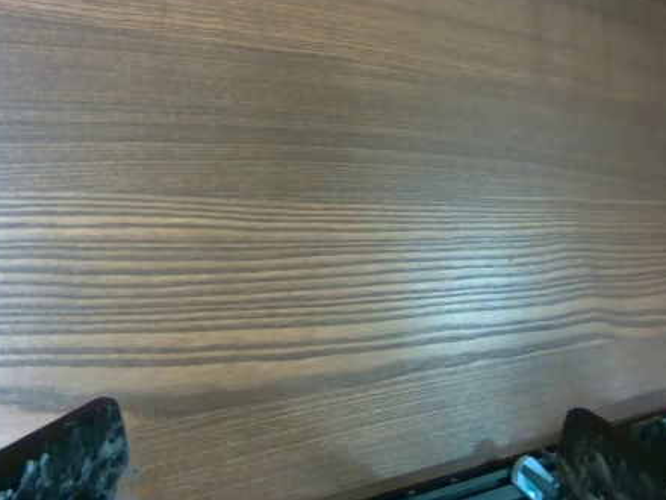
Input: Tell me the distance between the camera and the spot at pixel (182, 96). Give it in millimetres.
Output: 356 millimetres.
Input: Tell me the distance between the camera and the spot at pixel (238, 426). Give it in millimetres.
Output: 338 millimetres.
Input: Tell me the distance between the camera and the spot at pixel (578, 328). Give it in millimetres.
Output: 471 millimetres.
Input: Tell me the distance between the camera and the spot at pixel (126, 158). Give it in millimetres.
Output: 335 millimetres.
